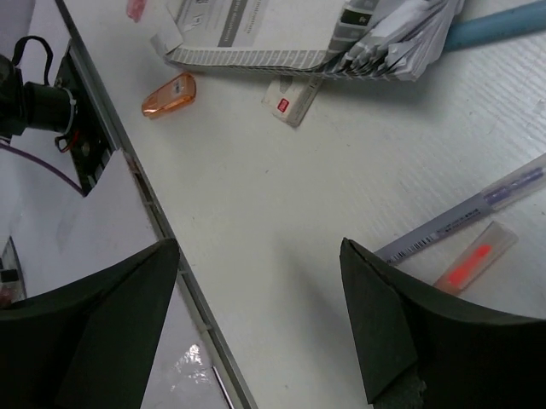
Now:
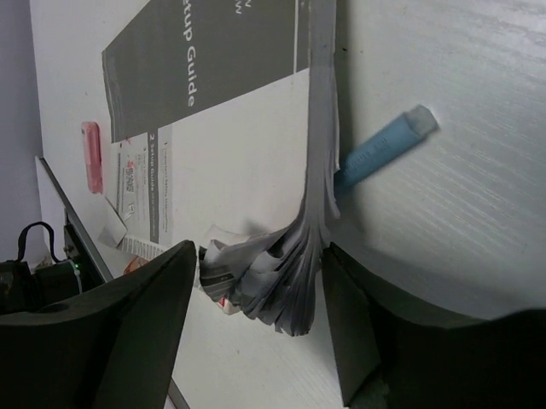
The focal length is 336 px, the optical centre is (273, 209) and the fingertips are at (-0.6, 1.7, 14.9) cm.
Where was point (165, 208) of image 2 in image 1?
[255, 11]
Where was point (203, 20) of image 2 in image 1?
out of view
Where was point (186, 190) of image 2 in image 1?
out of view
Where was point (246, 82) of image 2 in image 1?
out of view
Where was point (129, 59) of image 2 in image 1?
out of view
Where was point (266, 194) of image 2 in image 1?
out of view
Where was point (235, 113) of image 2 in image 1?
out of view
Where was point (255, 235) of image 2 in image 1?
out of view
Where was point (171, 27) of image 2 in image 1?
out of view
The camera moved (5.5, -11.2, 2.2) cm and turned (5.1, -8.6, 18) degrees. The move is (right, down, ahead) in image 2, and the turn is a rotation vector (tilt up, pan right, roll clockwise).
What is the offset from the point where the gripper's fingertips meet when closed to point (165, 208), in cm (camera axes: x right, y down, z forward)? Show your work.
Match in image 1: (255, 11)
Lens distortion: small
With the camera's turn undone = (255, 11) rotated by (-5.1, 8.6, -18) degrees = (252, 57)
Disparity in y = 57 − 208 = -151 px
Pixels from centre = 57 − 209 = -152 px
Depth = (focal length × move down − pixels from centre × move ahead) ÷ disparity = (336 × (-11.2) − (-152) × 2.2) ÷ (-151) = (-3763.2 − (-334.4)) ÷ (-151) = -3428.8 ÷ (-151) = 22.7 cm
Right of the camera = (x − centre x) × depth ÷ focal length = (165 − 273) × 22.7 ÷ 336 = -7.3 cm
Down from the camera = (y − centre y) × depth ÷ focal length = (208 − 209) × 22.7 ÷ 336 = -0.1 cm
Offset = (right, down, depth) − fingertips = (-7.3, -0.1, 22.7) − (-0.6, 1.7, 14.9) = (-6.7, -1.8, 7.8) cm
Would the fingertips close on that exact spot? no
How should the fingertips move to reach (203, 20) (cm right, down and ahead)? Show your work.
Match in image 1: out of view, so can't triangulate
Estimated depth ≈ 17.6 cm
Right of the camera ≈ -3.7 cm
Down from the camera ≈ -10.1 cm
Offset = (right, down, depth) − fingertips = (-3.7, -10.1, 17.6) − (-0.6, 1.7, 14.9) = (-3.1, -11.8, 2.7) cm
Would the fingertips close on that exact spot? no
